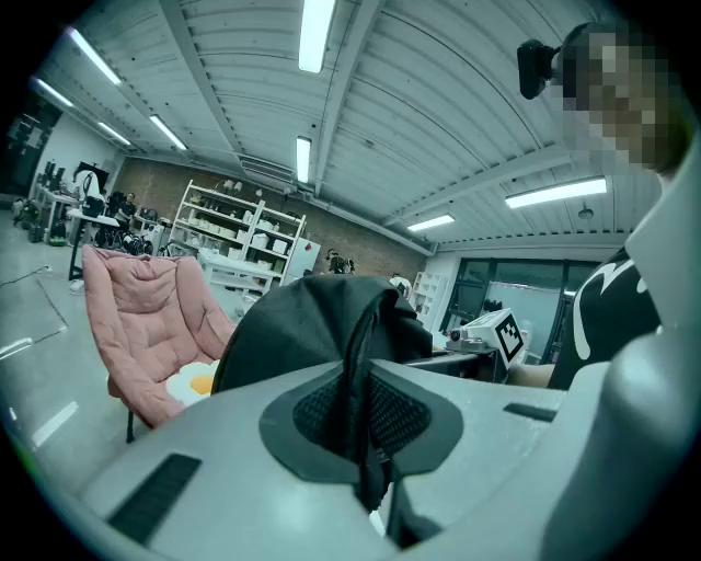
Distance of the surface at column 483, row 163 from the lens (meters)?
Maybe 1.52 meters.
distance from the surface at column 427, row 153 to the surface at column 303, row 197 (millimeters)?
Roughly 3069 millimeters in a straight line.
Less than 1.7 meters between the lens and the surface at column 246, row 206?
No.
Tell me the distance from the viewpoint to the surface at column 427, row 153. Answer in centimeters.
182 centimeters from the camera.
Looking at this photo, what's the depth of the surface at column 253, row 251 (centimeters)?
Roughly 353 centimeters.
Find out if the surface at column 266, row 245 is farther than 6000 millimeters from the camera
No.
